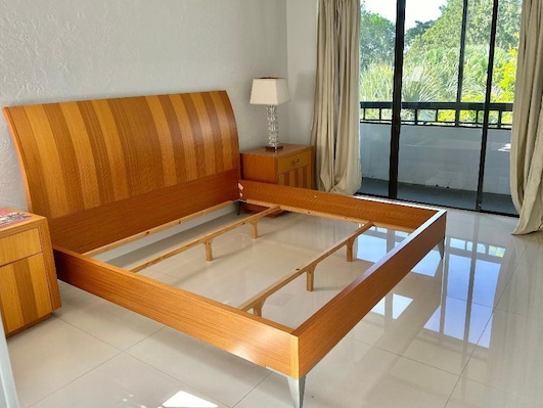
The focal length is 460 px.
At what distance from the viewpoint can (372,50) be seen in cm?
490

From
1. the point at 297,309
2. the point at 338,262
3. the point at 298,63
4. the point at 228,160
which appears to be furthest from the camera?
the point at 298,63

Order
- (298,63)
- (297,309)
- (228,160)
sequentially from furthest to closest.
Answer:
(298,63), (228,160), (297,309)

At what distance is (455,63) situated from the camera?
444 cm

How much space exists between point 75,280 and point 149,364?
0.80m

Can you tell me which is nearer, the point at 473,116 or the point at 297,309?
the point at 297,309

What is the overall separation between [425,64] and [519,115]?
109cm

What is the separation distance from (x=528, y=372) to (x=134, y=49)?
11.2 ft

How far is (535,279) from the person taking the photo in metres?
3.15

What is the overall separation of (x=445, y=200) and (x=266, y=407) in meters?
3.45

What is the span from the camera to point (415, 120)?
483 centimetres

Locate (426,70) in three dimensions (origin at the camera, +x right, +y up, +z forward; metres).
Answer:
(1.58, 1.36, 4.61)

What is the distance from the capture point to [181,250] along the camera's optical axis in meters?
3.26

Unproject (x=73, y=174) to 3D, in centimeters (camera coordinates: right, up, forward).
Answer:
(-136, 20, 319)

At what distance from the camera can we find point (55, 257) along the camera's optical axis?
115 inches

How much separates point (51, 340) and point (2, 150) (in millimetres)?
1251

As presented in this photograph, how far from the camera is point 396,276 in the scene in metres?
2.68

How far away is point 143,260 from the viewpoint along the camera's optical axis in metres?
3.69

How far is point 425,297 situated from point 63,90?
2835 mm

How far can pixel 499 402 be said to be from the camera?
204cm

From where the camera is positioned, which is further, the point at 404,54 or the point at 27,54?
the point at 404,54

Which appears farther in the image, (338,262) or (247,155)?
(247,155)

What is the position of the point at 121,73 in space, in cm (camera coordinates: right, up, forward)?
(-116, 102, 358)
